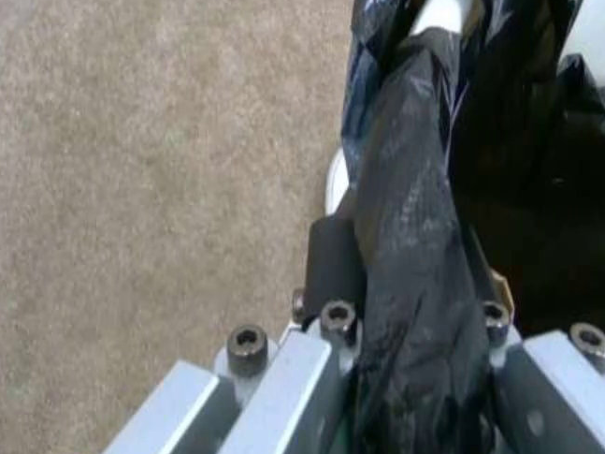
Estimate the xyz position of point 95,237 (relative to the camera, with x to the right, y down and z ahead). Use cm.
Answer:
(-19.9, 0.7, 46.2)

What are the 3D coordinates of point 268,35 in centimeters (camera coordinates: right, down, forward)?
(-4.4, -19.2, 61.1)

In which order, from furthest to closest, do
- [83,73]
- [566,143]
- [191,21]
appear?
[191,21]
[83,73]
[566,143]

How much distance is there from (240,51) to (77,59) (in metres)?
0.18

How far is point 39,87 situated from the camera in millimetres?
484

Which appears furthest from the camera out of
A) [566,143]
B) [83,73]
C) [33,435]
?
[83,73]

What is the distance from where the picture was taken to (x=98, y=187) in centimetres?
47.6

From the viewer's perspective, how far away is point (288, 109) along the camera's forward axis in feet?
1.93

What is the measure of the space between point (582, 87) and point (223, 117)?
43.7 centimetres

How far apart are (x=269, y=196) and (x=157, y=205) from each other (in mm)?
124

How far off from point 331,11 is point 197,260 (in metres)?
0.35

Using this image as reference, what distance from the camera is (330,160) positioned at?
1.923 ft

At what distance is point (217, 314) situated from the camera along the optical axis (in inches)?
18.99

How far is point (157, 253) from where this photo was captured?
1.571 feet

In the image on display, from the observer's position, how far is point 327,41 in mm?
644

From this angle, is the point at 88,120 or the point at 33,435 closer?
the point at 33,435

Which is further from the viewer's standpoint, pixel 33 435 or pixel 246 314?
pixel 246 314

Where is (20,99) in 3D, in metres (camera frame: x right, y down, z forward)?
(-0.278, -0.095, 0.474)

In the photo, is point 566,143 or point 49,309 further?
point 49,309

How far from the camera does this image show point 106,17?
20.98 inches

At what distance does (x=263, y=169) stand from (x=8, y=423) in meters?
0.30

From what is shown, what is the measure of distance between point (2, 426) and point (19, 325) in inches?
2.46

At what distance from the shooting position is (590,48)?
0.547 feet
